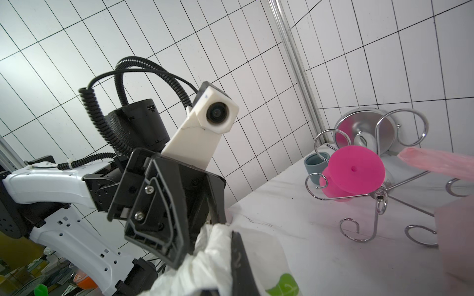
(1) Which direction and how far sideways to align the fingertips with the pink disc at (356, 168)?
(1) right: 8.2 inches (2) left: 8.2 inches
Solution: 1
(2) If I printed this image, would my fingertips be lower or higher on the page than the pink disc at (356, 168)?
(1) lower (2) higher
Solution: 1
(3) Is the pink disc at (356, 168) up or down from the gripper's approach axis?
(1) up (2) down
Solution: 2
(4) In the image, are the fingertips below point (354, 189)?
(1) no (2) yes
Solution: 2
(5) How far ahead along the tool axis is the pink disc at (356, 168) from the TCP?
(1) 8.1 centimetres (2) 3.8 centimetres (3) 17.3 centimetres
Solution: 3
